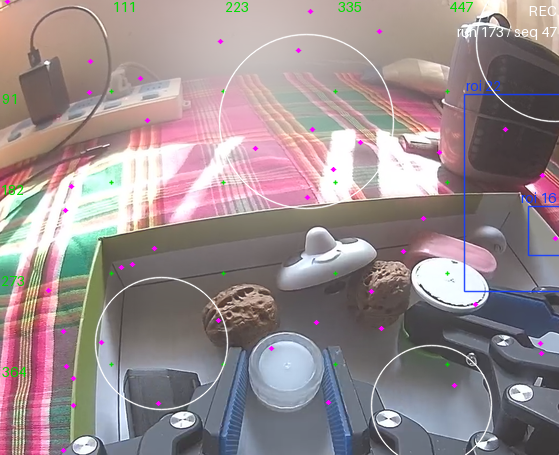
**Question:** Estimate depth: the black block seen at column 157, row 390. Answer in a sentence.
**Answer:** That's 9.5cm.

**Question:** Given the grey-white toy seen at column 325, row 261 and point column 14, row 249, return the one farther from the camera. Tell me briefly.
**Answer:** Point column 14, row 249.

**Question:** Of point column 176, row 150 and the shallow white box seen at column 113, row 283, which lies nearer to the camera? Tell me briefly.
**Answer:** the shallow white box seen at column 113, row 283

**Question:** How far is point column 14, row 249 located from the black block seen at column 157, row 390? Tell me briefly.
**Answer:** approx 16.7cm

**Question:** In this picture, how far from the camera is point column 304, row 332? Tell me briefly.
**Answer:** Estimated at 13.7cm.

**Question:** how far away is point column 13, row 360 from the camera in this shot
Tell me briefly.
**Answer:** Roughly 11.7cm.

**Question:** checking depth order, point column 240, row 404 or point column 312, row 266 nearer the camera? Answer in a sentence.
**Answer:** It's point column 240, row 404.

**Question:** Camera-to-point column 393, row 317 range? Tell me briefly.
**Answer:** Close to 12.6cm.

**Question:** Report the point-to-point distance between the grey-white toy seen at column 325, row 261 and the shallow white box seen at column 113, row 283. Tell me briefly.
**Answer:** Close to 9.5cm.

